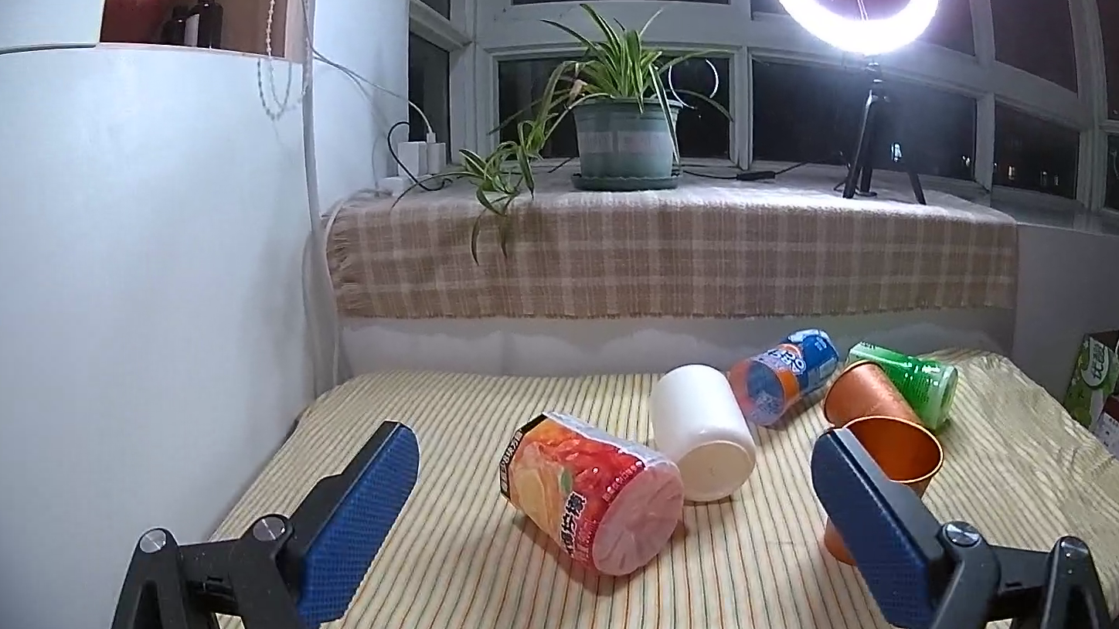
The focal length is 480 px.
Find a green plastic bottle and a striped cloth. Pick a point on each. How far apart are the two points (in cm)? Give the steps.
Green plastic bottle: at (926, 383), depth ~ 36.8 cm
Striped cloth: at (699, 250), depth ~ 50.8 cm
Gap in the image plane ~ 23.7 cm
Depth gap = 50.8 - 36.8 = 14.0 cm
Straight-line distance = sqrt(gap in the image plane**2 + depth gap**2) = sqrt(23.7**2 + 14.0**2) = 27.5 cm
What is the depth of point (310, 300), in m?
0.498
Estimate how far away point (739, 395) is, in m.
0.433
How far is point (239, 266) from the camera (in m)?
0.369
